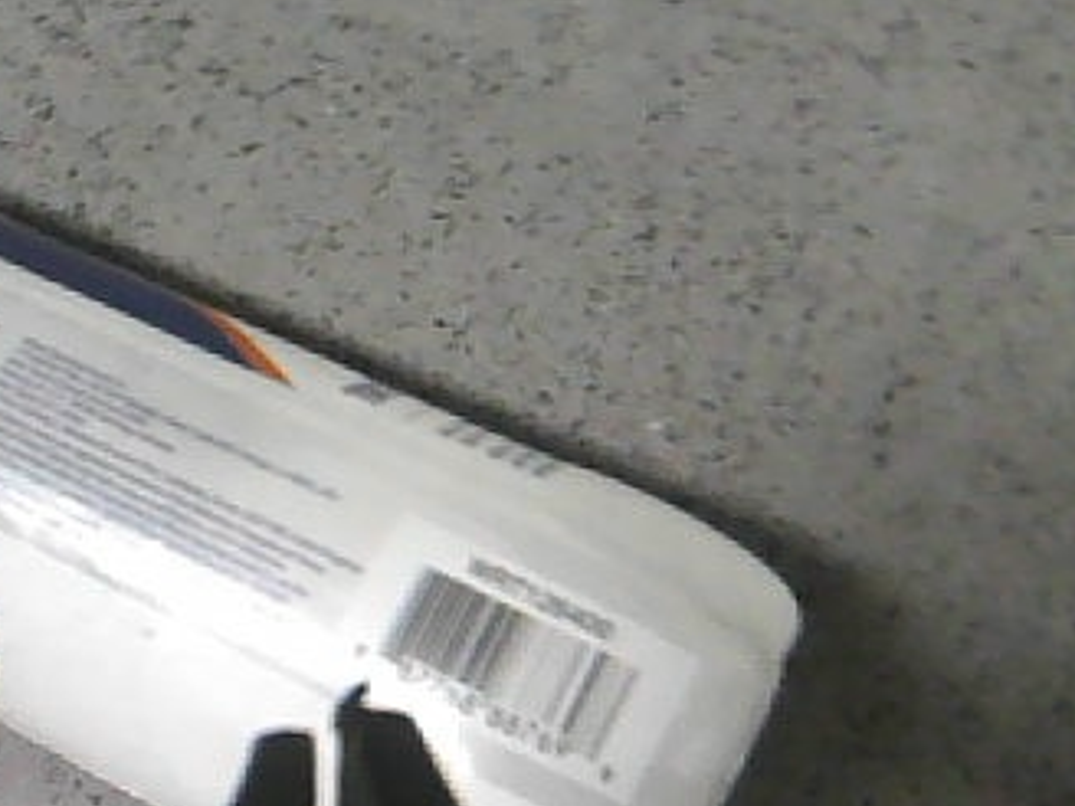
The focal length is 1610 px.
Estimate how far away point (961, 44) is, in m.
0.294
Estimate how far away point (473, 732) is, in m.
0.207
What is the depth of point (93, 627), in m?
0.226
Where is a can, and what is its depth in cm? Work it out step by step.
Location: (96, 502)
Edges: (19, 729), (206, 303)
Size in the image = sqrt((206 - 19)^2 + (729 - 303)^2) = 465 px
Real size: about 7.1 cm
Distance = focal length * real size / size in the image = 1610 * 7.1 / 465 = 24.6 cm
